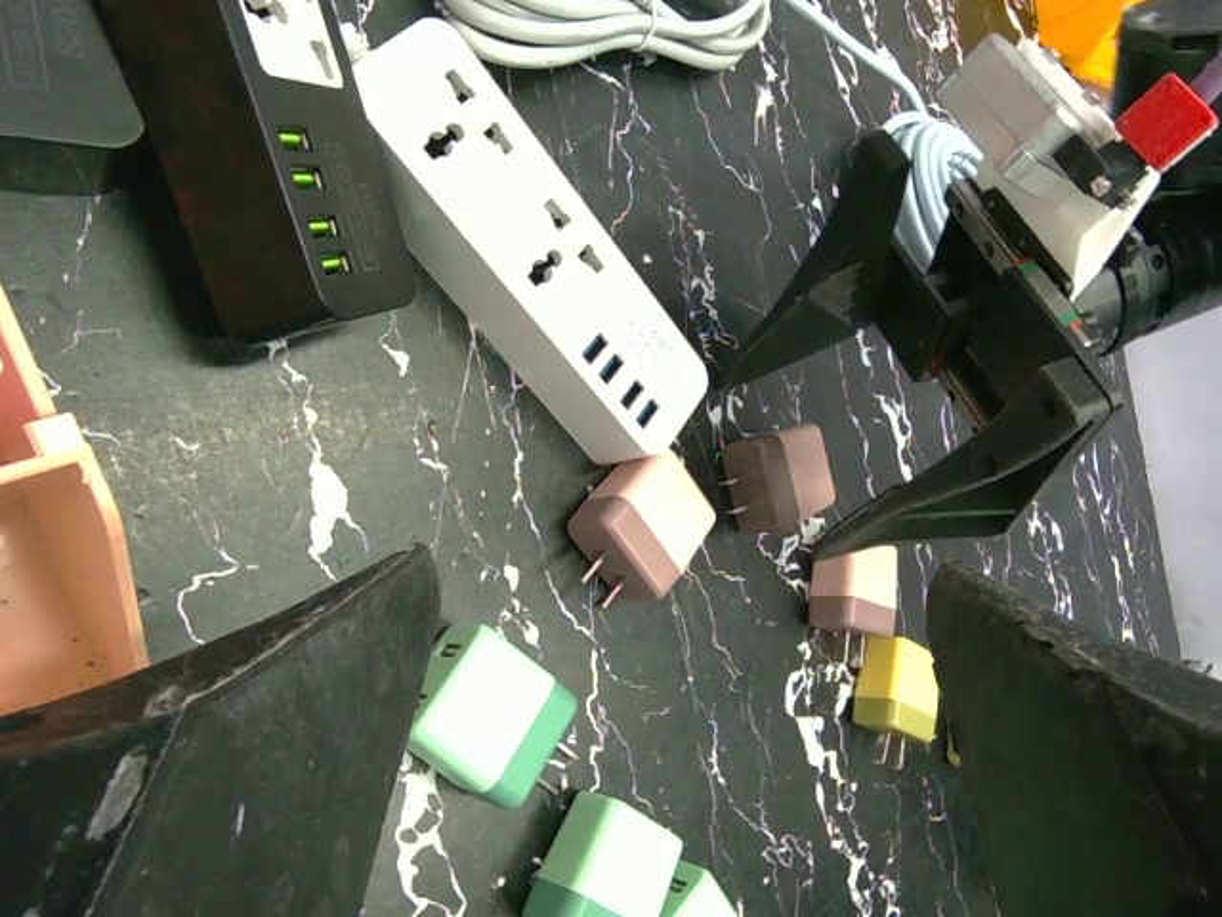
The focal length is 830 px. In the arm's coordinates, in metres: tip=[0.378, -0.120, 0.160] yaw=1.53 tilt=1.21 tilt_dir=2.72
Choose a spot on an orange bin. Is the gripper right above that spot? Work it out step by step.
Orange bin: at (14, 581)
Going straight down, the gripper lands at: (350, 582)
Offset right in the picture: about -0.082 m
Offset up in the picture: about -0.002 m
Picture right, in the arm's axes = (cos(yaw), sin(yaw)) = (cos(1.53), sin(1.53)) = (0.041, 0.999)
Picture up, in the arm's axes = (-sin(yaw), cos(yaw)) = (-0.999, 0.041)
Move = offset right * picture right + offset up * picture up = -0.082 * (0.041, 0.999) + (-0.002) * (-0.999, 0.041) = (-0.001, -0.082) m
New position = tip + move = (0.378, -0.120) + (-0.001, -0.082) = (0.377, -0.202) m
Length of the move = sqrt((-0.001)^2 + (-0.082)^2) = 0.082 m
Lined up (within 0.02 m)? 0.082 >= 0.02, so no
